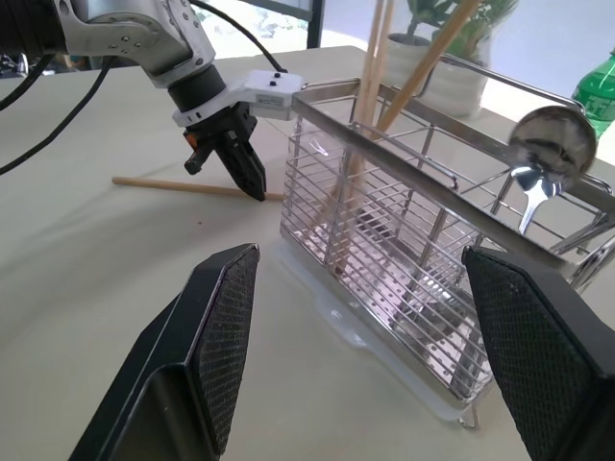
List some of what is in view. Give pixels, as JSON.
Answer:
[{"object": "basket", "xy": [384, 146]}]

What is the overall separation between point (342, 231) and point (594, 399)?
9.19 inches

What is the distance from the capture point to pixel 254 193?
395mm

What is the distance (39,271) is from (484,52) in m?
0.798

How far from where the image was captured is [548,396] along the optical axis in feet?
0.210

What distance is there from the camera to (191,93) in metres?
0.327

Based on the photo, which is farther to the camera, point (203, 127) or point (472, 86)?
point (472, 86)

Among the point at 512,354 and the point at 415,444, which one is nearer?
the point at 512,354

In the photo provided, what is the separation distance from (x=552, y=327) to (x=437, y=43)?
214 millimetres

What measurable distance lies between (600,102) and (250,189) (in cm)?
50.9

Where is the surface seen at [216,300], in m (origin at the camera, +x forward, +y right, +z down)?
(0.069, -0.016, 0.013)

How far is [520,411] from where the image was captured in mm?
72

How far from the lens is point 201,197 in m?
0.392

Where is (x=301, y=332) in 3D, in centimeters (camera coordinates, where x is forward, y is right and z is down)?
(28.2, -0.1, 7.6)

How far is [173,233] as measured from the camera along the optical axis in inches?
13.67

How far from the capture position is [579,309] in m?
0.065

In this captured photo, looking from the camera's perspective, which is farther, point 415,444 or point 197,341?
point 415,444

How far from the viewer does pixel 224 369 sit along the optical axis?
0.072m
